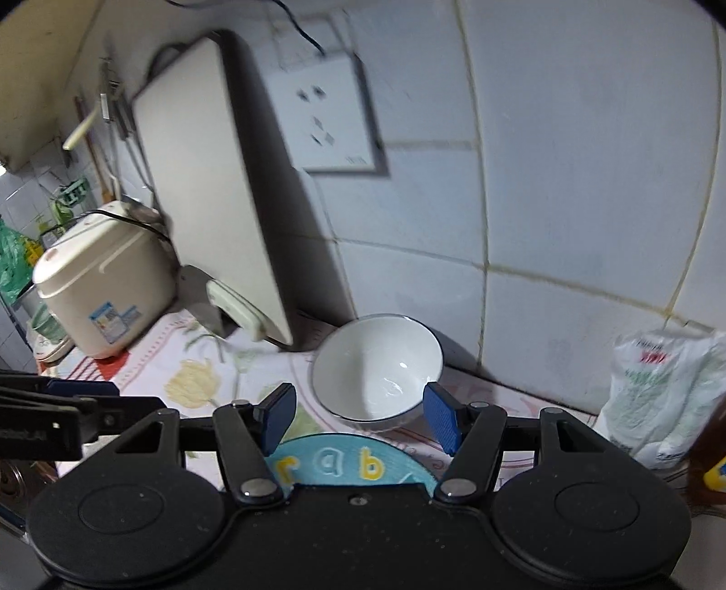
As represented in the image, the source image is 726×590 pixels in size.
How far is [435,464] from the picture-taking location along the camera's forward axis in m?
0.263

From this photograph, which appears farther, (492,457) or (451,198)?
(451,198)

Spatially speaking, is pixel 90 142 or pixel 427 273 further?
pixel 90 142

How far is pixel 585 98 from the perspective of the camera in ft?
0.397

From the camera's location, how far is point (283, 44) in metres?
0.195

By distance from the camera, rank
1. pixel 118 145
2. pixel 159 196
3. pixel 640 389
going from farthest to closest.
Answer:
pixel 118 145
pixel 159 196
pixel 640 389

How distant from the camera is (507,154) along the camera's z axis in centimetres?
17.4

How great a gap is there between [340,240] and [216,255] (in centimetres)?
17.2

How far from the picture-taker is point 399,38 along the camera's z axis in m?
0.155

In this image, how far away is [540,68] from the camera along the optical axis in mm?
125

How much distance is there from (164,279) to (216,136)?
35.1cm

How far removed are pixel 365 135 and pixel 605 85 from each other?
0.538 ft

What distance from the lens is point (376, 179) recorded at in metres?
0.247

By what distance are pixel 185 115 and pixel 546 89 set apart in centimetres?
33.4

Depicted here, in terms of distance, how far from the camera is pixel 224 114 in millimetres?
246

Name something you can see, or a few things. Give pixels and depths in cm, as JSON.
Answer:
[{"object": "blue plate", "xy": [345, 463], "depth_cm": 25.0}]

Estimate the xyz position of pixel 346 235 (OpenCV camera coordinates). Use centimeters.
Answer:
(-1.1, -7.4, 31.1)

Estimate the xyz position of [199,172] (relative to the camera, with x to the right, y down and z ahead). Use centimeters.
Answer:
(-17.5, -15.5, 31.9)
